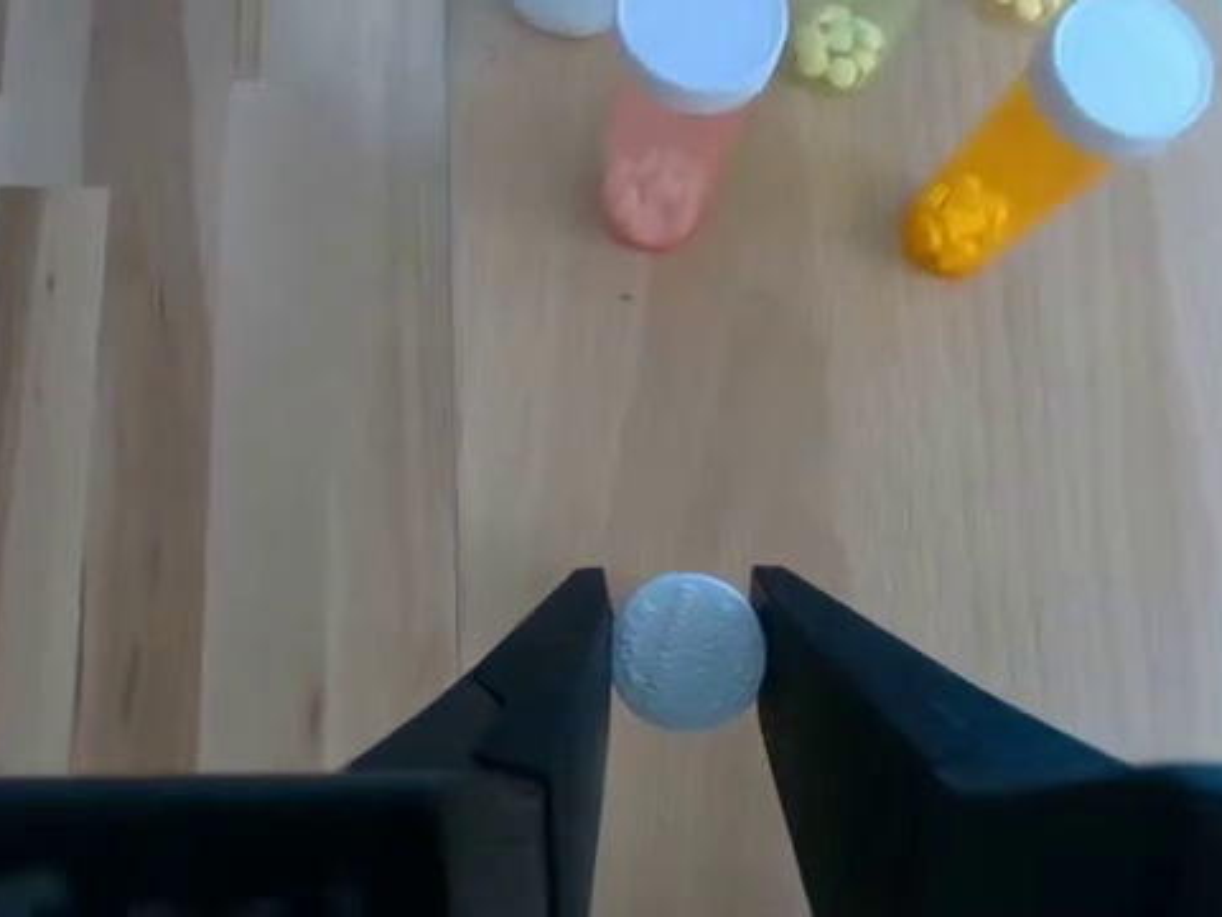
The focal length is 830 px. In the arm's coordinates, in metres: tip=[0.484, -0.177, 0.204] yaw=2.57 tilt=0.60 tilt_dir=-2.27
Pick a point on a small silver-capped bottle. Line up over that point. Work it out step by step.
Small silver-capped bottle: at (691, 653)
Going straight down, the gripper lands at: (691, 600)
Error right in the image ≈ -0.002 m
Error up in the image ≈ -0.007 m
Image right, in the arm's axes = (cos(yaw), sin(yaw)) = (cos(2.57), sin(2.57)) = (-0.841, 0.541)
Image up, in the arm's axes = (-sin(yaw), cos(yaw)) = (-0.541, -0.841)
Move = error right × image right + error up × image up = -0.002 × (-0.841, 0.541) + (-0.007) × (-0.541, -0.841) = (0.005, 0.005) m
Target = tip + move = (0.484, -0.177) + (0.005, 0.005) = (0.489, -0.172) m
Distance to move = √(0.005² + 0.005²) = 0.007 m
Lined up to begin with (within 0.02 m)? 0.007 < 0.02, so yes
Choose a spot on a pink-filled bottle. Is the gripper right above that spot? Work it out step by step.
Pink-filled bottle: at (678, 115)
Going straight down, the gripper lands at: (691, 600)
Error right in the image ≈ 0.001 m
Error up in the image ≈ 0.077 m
Image right, in the arm's axes = (cos(yaw), sin(yaw)) = (cos(2.57), sin(2.57)) = (-0.841, 0.541)
Image up, in the arm's axes = (-sin(yaw), cos(yaw)) = (-0.541, -0.841)
Move = error right × image right + error up × image up = 0.001 × (-0.841, 0.541) + 0.077 × (-0.541, -0.841) = (-0.042, -0.064) m
Target = tip + move = (0.484, -0.177) + (-0.042, -0.064) = (0.442, -0.241) m
Distance to move = √((-0.042)² + (-0.064)²) = 0.077 m
Lined up (within 0.02 m)? 0.077 ≥ 0.02, so no
